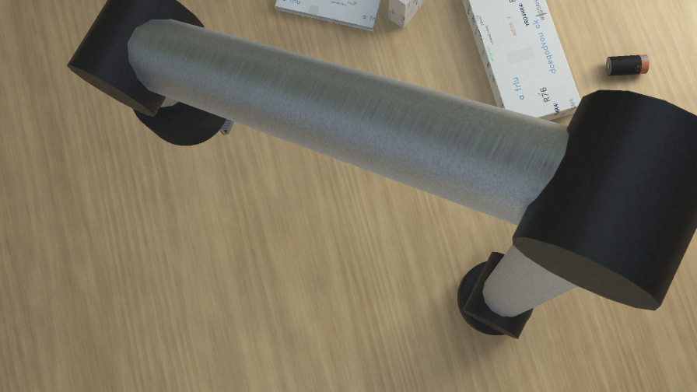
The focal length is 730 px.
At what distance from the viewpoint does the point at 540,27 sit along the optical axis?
3.249 feet

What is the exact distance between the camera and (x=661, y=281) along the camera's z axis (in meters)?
0.32

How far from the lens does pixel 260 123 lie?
0.46 metres

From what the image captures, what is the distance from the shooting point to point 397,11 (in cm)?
99.5

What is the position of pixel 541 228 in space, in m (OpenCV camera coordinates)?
(0.086, 0.014, 0.327)

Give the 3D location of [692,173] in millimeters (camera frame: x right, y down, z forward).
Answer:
(150, -10, 318)

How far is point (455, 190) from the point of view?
377mm

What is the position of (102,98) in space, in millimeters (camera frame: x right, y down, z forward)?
(-349, -138, 1037)

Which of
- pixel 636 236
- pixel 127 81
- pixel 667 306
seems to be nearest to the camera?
pixel 636 236

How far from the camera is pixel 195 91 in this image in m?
0.49

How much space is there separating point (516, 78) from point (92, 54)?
0.61 m

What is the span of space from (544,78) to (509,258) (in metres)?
0.48

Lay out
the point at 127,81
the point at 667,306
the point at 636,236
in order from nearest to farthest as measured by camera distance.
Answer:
the point at 636,236 → the point at 127,81 → the point at 667,306

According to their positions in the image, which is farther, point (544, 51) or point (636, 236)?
point (544, 51)

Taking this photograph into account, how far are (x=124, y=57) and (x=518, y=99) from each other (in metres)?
0.59

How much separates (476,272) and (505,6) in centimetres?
36.5

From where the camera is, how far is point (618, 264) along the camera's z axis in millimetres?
309

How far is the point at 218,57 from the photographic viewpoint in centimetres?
47.5

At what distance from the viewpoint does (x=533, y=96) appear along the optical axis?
0.97 metres

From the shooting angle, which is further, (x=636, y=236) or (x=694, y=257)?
(x=694, y=257)

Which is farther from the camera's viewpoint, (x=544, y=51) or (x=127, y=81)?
(x=544, y=51)

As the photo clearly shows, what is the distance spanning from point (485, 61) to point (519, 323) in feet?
1.21

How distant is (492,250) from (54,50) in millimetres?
680
